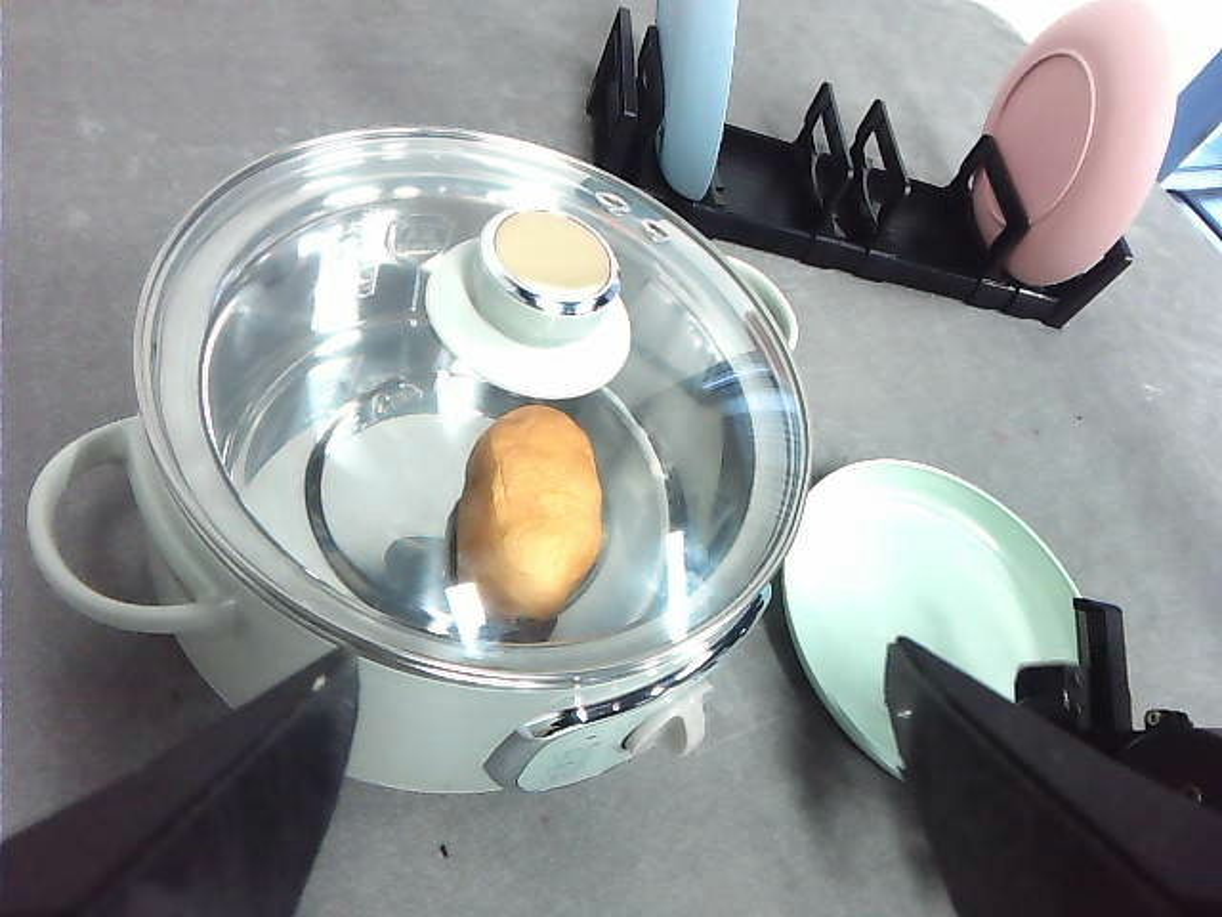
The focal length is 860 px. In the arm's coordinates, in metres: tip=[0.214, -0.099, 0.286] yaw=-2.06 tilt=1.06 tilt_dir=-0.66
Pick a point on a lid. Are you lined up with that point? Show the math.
Lid: pixel (379, 291)
Where the gripper would land if it went straight down: below the image
Offset right in the image ≈ -0.065 m
Offset up in the image ≈ 0.248 m
Image right, in the arm's axes = (cos(yaw), sin(yaw)) = (cos(-2.06), sin(-2.06)) = (-0.470, -0.883)
Image up, in the arm's axes = (-sin(yaw), cos(yaw)) = (0.883, -0.470)
Move = offset right × image right + offset up × image up = -0.065 × (-0.470, -0.883) + 0.248 × (0.883, -0.470) = (0.250, -0.059) m
Target = tip + move = (0.214, -0.099) + (0.250, -0.059) = (0.464, -0.158) m
Length of the move = √(0.250² + (-0.059)²) = 0.257 m
Lined up (within 0.02 m)? 0.257 ≥ 0.02, so no
